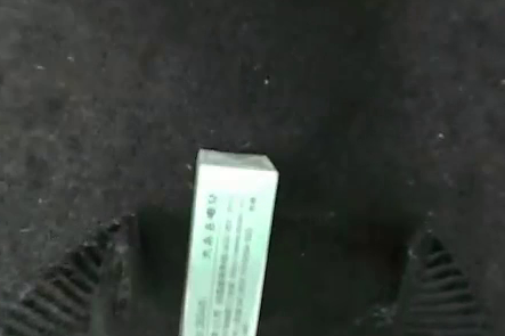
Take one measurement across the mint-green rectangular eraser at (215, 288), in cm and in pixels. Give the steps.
Actual size ~ 1.7 cm
Edges: (184, 285), (262, 293)
Size in the image = sqrt((262 - 184)**2 + (293 - 285)**2) = 78 px
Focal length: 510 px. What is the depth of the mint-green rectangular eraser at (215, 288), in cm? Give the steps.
Distance from the camera = focal length * actual size / size in the image = 510 * 1.7 / 78 = 11.1 cm
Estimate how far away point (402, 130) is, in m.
0.122
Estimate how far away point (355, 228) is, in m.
0.127
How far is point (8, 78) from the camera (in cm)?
12.6
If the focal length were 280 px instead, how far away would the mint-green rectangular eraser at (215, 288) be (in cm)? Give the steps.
Distance from the camera = focal length * actual size / size in the image = 280 * 1.7 / 78 = 6.1 cm
